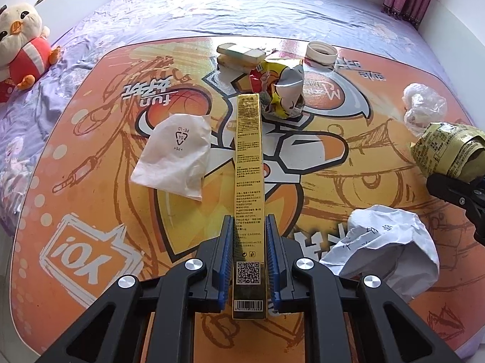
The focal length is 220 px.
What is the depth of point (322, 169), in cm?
15.6
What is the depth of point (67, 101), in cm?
52.8
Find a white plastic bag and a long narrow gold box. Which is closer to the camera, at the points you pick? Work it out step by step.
White plastic bag: at (172, 163), depth ≈ 13.4 cm
Long narrow gold box: at (250, 293), depth ≈ 9.7 cm
Depths: 9.7 < 13.4
Closer: long narrow gold box
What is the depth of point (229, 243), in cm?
9.6
